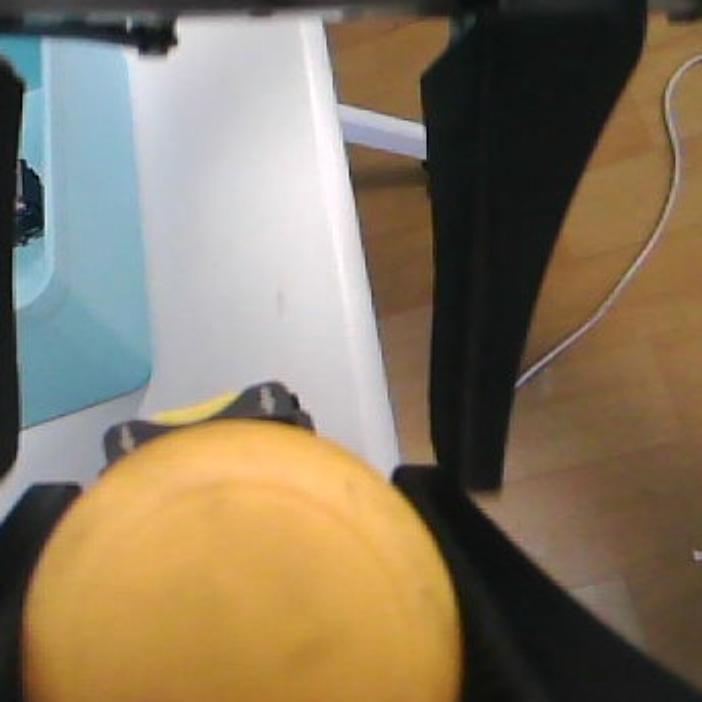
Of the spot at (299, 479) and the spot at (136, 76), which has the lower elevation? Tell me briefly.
Of the spot at (299, 479) and the spot at (136, 76), the spot at (136, 76) is lower.

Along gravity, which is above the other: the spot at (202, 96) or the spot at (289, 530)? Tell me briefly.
The one that's higher is the spot at (289, 530).

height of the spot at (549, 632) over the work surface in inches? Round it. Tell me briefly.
The spot at (549, 632) is 12 inches above the work surface.

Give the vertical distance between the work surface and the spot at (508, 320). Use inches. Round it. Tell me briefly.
Measured up from the work surface, the spot at (508, 320) is at 10 inches.

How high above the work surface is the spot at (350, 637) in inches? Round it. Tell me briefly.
Relative to the work surface, the height of the spot at (350, 637) is 12 inches.

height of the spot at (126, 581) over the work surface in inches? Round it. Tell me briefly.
Relative to the work surface, the height of the spot at (126, 581) is 12 inches.

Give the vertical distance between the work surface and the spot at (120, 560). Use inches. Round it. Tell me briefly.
Measured up from the work surface, the spot at (120, 560) is at 12 inches.

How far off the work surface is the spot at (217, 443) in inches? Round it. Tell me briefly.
Measured up from the work surface, the spot at (217, 443) is at 12 inches.

